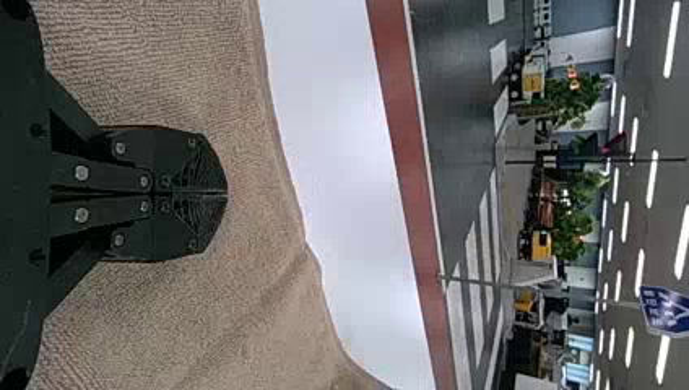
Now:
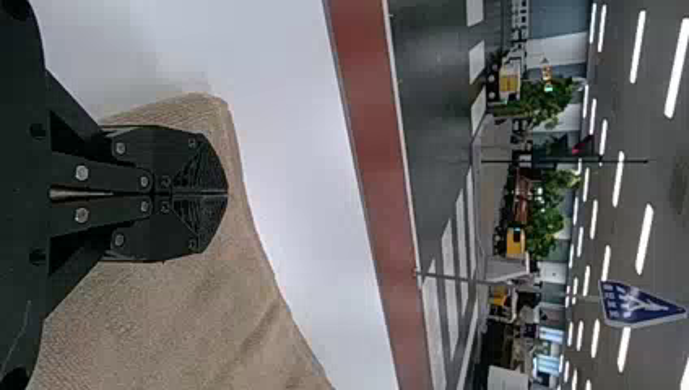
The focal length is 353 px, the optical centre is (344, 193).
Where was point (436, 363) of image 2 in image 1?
[461, 370]
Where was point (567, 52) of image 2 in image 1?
[594, 49]
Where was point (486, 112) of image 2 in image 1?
[509, 112]
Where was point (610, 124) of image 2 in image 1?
[641, 122]
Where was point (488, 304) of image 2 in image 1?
[513, 310]
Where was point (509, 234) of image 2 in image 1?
[535, 237]
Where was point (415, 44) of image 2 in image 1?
[436, 45]
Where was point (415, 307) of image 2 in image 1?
[439, 313]
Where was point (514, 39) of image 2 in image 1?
[536, 37]
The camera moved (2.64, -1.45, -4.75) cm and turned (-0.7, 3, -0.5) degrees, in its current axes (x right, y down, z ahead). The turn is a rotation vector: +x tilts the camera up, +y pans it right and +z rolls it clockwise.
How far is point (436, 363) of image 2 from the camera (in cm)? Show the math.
Same point in image 1: (461, 370)
Lens distortion: small
With the camera's turn undone = (461, 370) rotated by (0.7, -3, 0.5) degrees = (439, 363)
Disparity in x = 439 - 436 = 3 px, too small to triangulate
Estimated depth ~ 451.9 cm
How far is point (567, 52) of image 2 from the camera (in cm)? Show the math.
Same point in image 1: (594, 49)
Lens distortion: small
With the camera's turn undone = (594, 49) rotated by (0.7, -3, 0.5) degrees = (570, 51)
Disparity in x = 570 - 567 = 3 px, too small to triangulate
Estimated depth ~ 1293.0 cm
